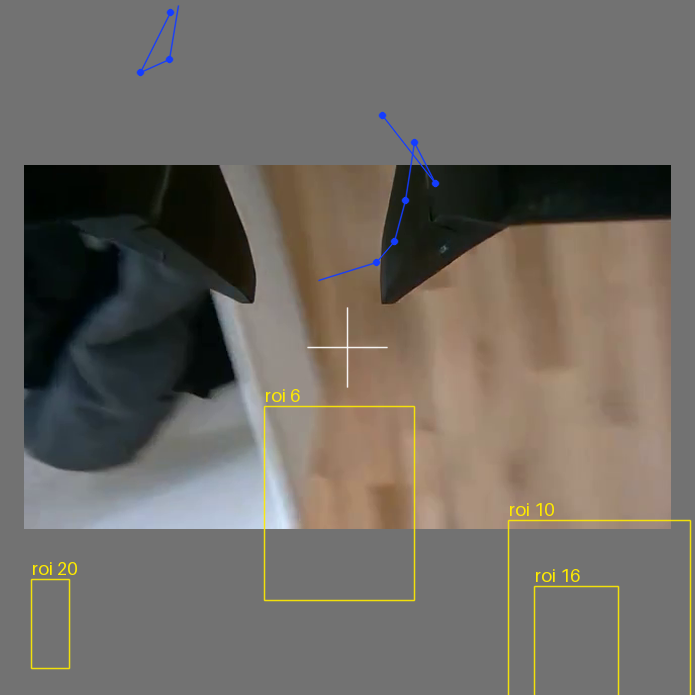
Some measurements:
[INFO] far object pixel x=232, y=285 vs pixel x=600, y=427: pixel x=600, y=427
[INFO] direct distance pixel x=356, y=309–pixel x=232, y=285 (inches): 10.3
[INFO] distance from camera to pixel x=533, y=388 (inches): 13.2
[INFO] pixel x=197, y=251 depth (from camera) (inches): 2.9
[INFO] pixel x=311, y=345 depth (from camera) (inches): 14.0
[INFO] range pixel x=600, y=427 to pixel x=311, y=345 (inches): 12.1
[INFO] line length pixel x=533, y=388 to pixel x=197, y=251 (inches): 13.9
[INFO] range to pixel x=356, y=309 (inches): 13.7
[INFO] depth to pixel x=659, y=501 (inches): 13.0
